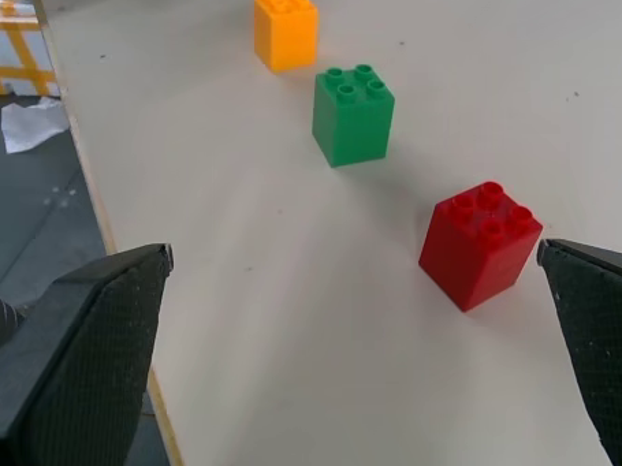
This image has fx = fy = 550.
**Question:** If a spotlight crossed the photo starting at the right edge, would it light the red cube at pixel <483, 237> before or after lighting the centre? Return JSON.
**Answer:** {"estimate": "before"}

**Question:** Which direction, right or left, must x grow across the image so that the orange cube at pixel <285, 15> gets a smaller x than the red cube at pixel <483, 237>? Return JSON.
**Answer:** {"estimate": "right"}

